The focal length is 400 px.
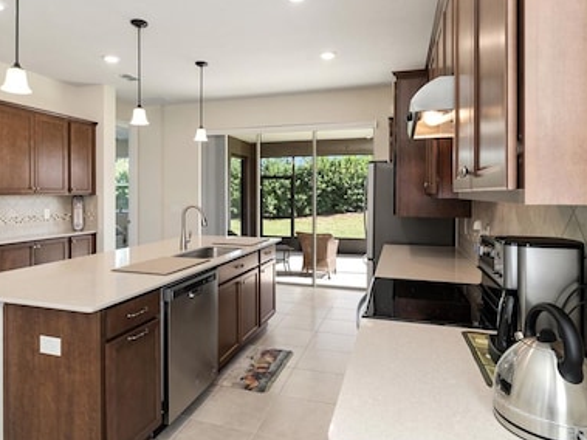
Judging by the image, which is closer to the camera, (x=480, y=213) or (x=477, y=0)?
(x=477, y=0)

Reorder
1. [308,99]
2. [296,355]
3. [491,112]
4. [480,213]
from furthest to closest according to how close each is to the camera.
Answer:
[308,99] → [296,355] → [480,213] → [491,112]

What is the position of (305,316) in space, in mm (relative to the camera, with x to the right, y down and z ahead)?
(121, 1074, 4654)

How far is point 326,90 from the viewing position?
5.57m

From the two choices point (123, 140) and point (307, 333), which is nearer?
point (307, 333)

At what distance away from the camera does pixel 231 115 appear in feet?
19.7

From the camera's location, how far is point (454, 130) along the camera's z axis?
1.49m

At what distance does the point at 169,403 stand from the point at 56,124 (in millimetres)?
3657

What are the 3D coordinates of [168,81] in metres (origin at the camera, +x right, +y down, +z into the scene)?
(-1.59, -1.76, 4.87)

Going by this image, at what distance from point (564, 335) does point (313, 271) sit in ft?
16.5

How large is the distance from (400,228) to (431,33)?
5.96 feet

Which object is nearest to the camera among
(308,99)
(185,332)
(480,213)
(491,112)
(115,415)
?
(491,112)

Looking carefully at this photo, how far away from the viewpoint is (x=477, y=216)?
3.05 m

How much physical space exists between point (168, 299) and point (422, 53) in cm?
350

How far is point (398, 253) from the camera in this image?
348cm

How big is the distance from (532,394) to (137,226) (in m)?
6.25

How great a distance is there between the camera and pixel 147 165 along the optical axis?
6.30 meters

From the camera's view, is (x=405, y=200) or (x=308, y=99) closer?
(x=405, y=200)

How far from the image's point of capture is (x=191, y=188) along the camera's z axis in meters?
6.16

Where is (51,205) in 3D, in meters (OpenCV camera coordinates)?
(-3.08, -0.20, 4.93)

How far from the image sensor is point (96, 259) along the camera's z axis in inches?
110

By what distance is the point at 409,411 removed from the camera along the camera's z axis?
104 centimetres

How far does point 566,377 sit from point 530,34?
69 centimetres
